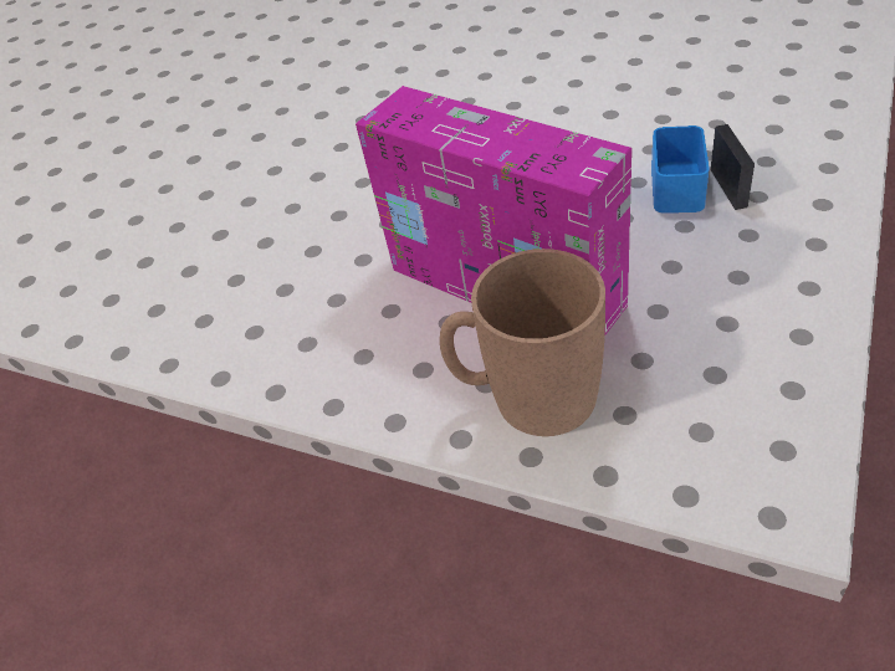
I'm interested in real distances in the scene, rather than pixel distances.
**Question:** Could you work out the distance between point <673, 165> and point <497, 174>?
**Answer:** 278 millimeters

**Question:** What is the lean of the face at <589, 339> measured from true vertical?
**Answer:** 1 degree

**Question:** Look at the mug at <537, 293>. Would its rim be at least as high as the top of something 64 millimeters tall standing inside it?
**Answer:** Yes

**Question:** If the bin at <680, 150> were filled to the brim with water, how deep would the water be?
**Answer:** 38 millimeters

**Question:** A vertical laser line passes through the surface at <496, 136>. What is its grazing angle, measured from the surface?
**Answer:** 90 degrees

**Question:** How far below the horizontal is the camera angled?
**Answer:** 46 degrees

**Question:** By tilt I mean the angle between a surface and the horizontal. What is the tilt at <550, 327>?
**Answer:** 85 degrees

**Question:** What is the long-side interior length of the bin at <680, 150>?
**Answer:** 70 millimeters

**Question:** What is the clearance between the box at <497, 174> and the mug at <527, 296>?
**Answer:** 9 millimeters

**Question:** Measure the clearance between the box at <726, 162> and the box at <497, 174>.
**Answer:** 149 millimeters

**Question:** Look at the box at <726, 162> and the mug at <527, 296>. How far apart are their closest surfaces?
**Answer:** 216 millimeters

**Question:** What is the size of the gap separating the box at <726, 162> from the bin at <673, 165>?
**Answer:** 9 millimeters

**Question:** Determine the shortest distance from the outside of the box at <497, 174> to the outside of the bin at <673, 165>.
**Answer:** 116 millimeters

